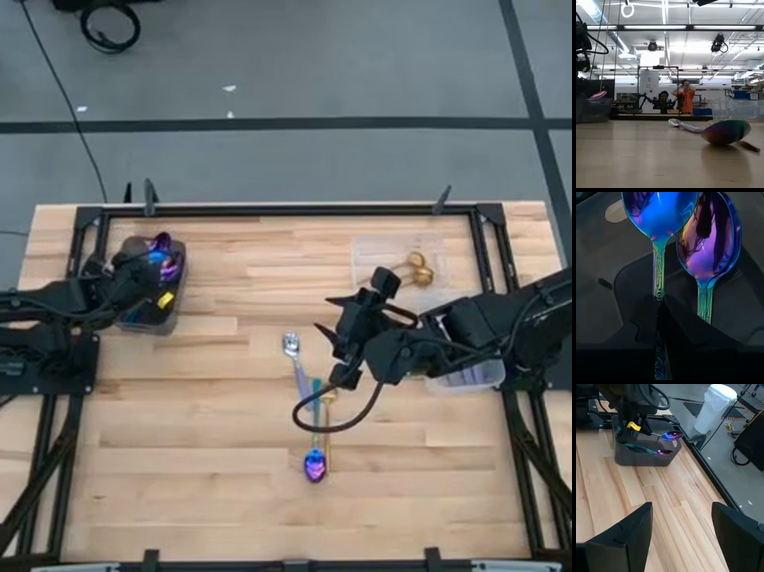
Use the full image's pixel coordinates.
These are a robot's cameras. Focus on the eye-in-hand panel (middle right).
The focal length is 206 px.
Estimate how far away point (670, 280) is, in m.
0.175
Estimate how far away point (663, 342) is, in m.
0.096
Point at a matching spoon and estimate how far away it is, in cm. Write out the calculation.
Pixel: (711, 240)
Edges: (677, 240), (734, 265)
Size in pixels = √((734 - 677)² + (265 - 240)²) = 62 px
Physical size ≈ 4.3 cm
Depth = focal length × physical size / size in pixels = 206 × 4.3 / 62 = 14.3 cm
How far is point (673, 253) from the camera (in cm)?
18.5
